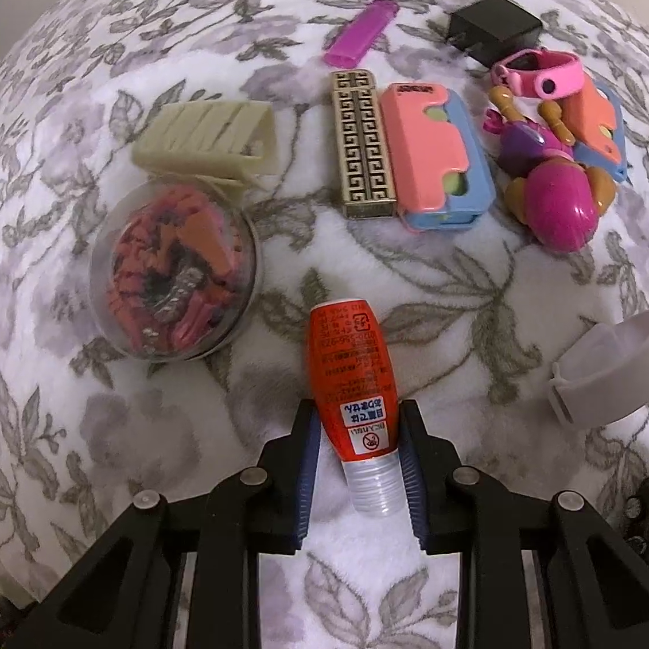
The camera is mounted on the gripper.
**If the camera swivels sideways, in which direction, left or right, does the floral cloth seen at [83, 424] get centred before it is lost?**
left

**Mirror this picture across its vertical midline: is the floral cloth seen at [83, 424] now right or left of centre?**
right

